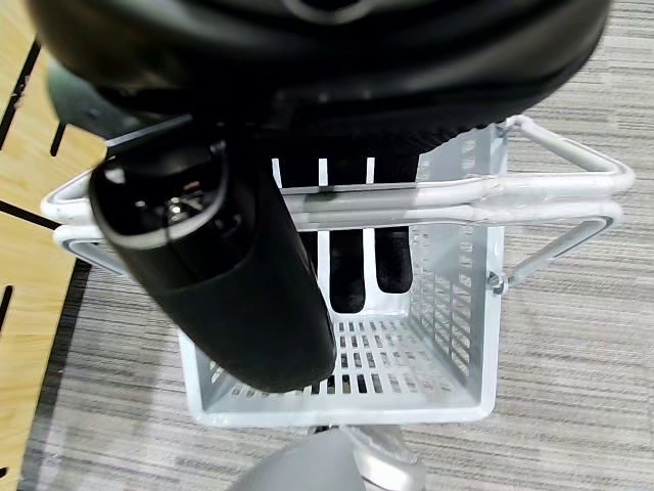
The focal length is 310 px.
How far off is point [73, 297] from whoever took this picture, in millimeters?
About 697 millimeters.
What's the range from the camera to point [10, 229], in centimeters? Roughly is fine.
I'd estimate 48 centimeters.
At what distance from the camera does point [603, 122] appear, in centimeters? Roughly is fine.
The camera is 64 centimeters from point [603, 122].
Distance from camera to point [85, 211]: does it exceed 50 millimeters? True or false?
true
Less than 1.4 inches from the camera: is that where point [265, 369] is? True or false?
false
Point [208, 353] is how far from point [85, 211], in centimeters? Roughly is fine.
Approximately 7 centimeters.
